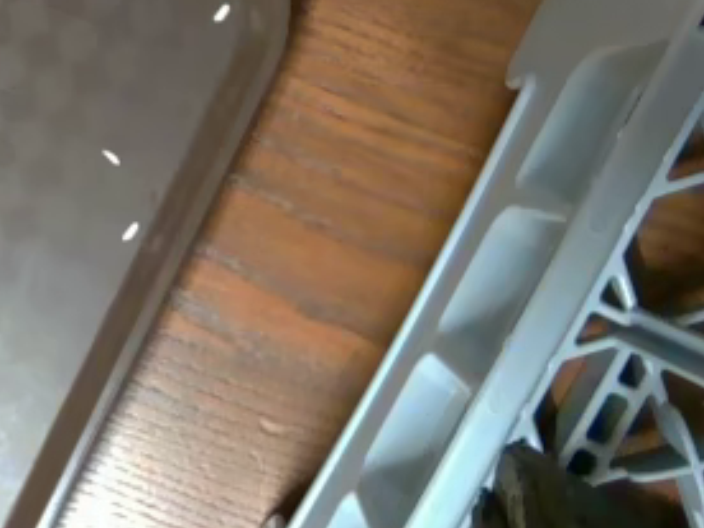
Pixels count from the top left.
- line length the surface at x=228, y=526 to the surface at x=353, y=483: 0.080 meters
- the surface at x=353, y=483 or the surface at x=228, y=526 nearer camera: The surface at x=353, y=483
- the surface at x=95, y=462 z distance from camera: 0.268 meters
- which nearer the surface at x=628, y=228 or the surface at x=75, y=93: The surface at x=628, y=228
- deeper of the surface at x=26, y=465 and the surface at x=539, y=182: The surface at x=26, y=465
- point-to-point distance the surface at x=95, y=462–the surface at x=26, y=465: 0.023 meters
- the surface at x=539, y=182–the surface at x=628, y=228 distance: 0.037 meters
